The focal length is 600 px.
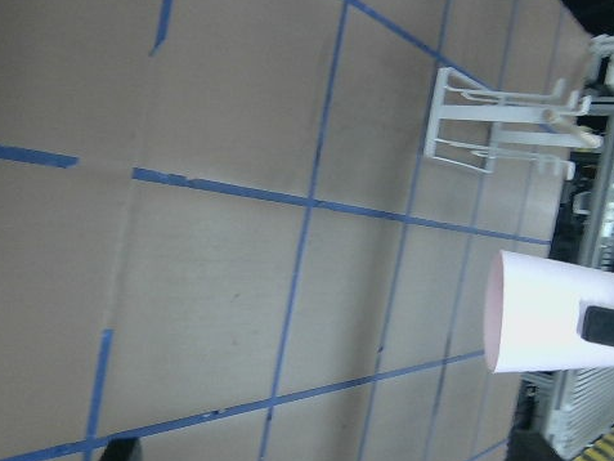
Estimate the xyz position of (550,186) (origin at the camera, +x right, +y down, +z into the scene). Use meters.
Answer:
(0.550, -0.101, 1.385)

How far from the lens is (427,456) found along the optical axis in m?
1.096

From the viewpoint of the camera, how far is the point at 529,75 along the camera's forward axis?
1176 mm

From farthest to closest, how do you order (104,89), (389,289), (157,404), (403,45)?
1. (389,289)
2. (403,45)
3. (157,404)
4. (104,89)

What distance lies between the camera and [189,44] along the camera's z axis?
0.527m

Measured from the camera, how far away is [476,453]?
1.297 m

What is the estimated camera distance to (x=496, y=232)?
117.3cm

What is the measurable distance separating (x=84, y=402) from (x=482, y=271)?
84.0cm

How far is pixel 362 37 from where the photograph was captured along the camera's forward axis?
72.8 cm

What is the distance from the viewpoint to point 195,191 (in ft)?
1.832

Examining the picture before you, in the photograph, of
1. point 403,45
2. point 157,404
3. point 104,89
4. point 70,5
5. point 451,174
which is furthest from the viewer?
point 451,174

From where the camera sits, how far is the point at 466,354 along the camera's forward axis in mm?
1158

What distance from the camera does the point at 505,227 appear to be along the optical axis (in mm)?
1206

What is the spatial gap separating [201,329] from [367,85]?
37.0 centimetres

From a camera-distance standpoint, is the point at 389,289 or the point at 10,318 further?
the point at 389,289

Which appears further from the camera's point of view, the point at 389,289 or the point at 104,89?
the point at 389,289

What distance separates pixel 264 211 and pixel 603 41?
45.11 inches

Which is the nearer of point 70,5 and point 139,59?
point 70,5

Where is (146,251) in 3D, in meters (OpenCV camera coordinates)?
(-0.144, 0.019, 0.526)

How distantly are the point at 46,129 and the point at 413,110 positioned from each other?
0.550 metres

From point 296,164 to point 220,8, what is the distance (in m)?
0.191

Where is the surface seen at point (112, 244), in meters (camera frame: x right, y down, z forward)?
(-0.164, 0.011, 0.496)

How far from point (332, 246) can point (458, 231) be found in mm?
369
